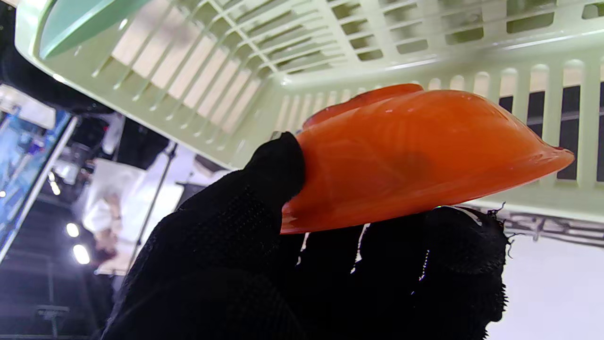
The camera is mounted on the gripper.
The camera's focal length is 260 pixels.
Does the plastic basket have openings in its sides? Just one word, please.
Yes

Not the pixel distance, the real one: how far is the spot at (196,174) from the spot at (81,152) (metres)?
Around 3.195m.

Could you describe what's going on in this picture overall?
Dark, fabric-covered fingers are holding a shiny orange bowl up close to the camera. Behind it is a pale green plastic basket with slotted sides. The blurry background shows a room with bright lights.

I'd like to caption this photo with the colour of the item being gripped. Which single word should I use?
Orange

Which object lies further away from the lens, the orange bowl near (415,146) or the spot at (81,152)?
The spot at (81,152).

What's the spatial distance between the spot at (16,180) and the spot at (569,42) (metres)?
Around 4.732m.

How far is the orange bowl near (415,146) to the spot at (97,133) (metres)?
Around 4.019m.

